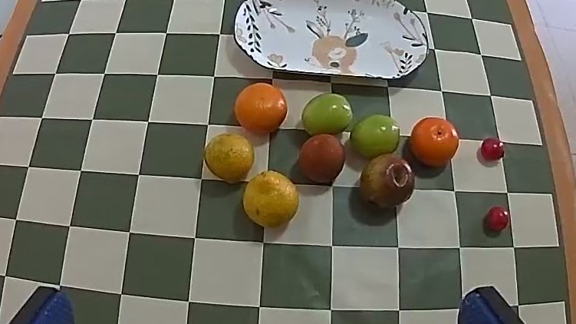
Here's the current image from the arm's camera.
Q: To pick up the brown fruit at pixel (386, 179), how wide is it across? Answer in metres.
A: Just about 0.063 m.
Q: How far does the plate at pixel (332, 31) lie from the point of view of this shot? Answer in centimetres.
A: Its depth is about 66.1 cm.
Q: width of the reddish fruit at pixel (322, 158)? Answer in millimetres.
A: Maybe 59 mm.
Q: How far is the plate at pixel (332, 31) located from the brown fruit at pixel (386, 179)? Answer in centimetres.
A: Around 25.5 cm.
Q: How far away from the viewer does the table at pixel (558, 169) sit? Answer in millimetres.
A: About 575 mm.
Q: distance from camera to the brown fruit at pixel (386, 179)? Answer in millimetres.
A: I'd say 514 mm.
